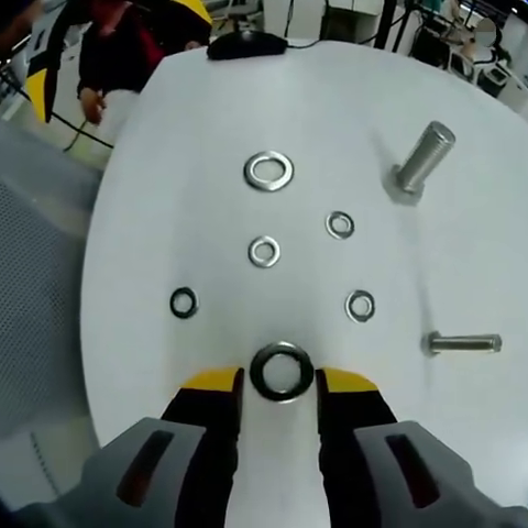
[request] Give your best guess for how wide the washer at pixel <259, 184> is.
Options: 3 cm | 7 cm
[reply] 3 cm
